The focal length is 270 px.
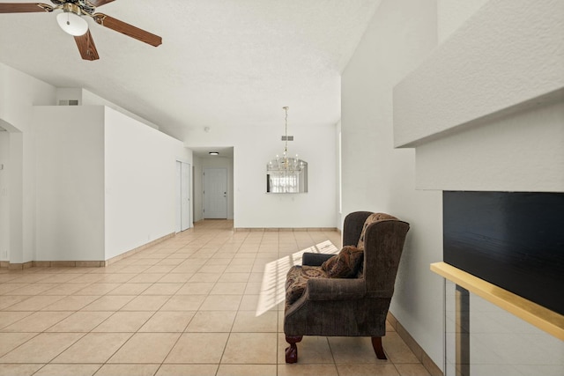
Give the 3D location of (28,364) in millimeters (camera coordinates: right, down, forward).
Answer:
(-1892, 1316, 2045)

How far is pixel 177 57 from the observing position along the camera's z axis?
390 centimetres

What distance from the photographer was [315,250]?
5641 millimetres

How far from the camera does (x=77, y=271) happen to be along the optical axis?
4340 millimetres

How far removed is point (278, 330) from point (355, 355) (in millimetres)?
701

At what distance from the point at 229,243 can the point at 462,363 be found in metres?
5.84

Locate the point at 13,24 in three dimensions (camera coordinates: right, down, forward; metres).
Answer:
(-3.05, -1.86, 3.11)

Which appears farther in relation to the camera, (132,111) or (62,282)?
(132,111)

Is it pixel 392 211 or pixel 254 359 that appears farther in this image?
pixel 392 211

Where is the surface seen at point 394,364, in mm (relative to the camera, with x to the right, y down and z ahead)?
(822, 1290, 2004)

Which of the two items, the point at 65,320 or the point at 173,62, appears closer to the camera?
the point at 65,320

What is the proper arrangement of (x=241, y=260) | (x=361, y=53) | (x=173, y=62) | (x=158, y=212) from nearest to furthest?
(x=361, y=53)
(x=173, y=62)
(x=241, y=260)
(x=158, y=212)

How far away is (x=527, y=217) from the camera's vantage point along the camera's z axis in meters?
0.79

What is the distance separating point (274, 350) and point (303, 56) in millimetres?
3598

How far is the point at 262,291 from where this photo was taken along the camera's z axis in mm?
3473

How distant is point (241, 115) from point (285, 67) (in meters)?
3.07

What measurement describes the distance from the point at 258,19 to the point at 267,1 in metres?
0.31

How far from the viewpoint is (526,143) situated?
58 cm

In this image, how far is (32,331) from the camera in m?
2.51

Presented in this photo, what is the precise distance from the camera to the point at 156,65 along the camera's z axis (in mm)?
4172

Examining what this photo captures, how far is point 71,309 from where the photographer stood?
298 centimetres

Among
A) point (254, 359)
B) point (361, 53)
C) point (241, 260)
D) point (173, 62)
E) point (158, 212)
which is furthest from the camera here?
point (158, 212)

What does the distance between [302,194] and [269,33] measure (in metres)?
5.47
